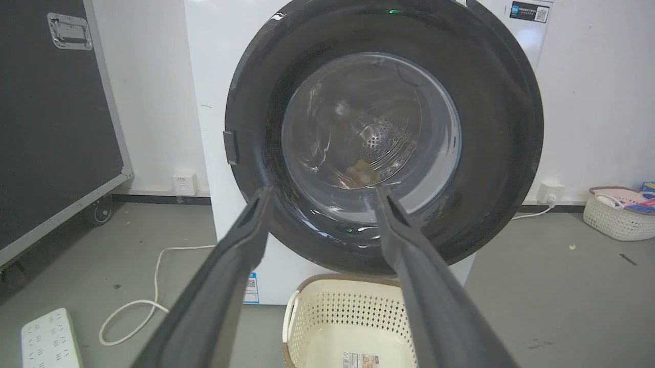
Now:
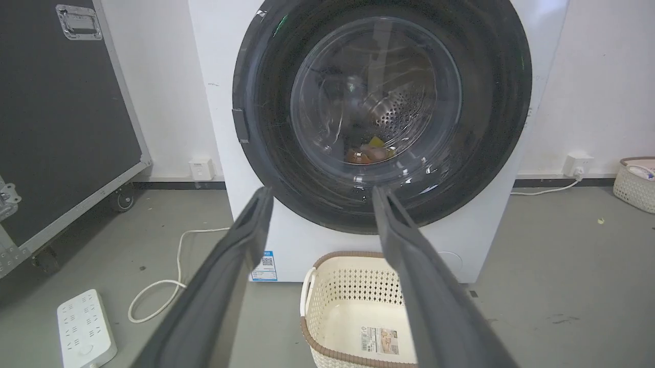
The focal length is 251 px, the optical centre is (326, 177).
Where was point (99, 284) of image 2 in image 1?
[69, 303]
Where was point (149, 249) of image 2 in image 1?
[125, 266]
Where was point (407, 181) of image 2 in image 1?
hidden
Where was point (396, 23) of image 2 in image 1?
[388, 59]
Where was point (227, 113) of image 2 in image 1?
[218, 133]
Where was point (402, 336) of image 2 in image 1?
[384, 360]
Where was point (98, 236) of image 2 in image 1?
[70, 251]
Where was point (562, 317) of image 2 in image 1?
[537, 341]
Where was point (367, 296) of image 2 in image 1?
[350, 320]
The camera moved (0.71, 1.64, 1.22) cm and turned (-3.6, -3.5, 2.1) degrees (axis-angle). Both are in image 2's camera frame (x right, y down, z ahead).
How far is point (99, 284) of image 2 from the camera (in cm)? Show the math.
Match in image 1: (69, 303)
Lens distortion: too large to triangulate
Estimated depth ~ 72.4 cm
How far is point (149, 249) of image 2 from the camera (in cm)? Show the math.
Match in image 1: (125, 266)
Lens distortion: too large to triangulate
Estimated depth ~ 85.5 cm
